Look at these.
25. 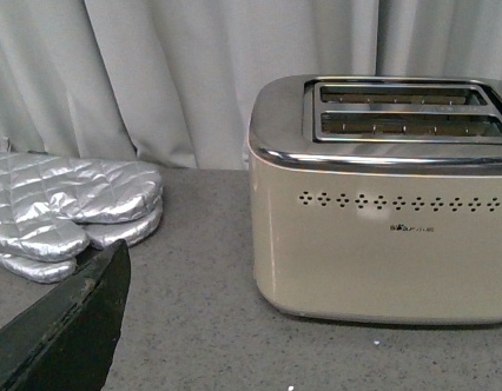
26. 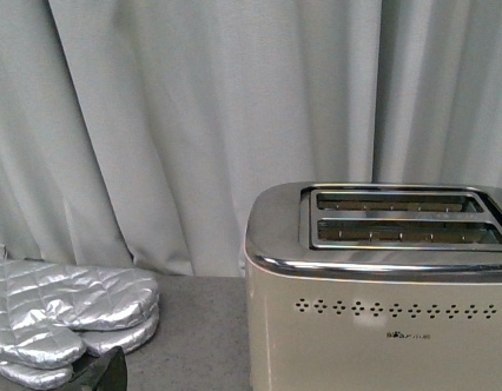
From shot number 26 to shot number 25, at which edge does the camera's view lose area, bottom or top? top
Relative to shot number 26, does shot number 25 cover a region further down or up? down
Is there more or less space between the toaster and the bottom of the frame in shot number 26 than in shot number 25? less
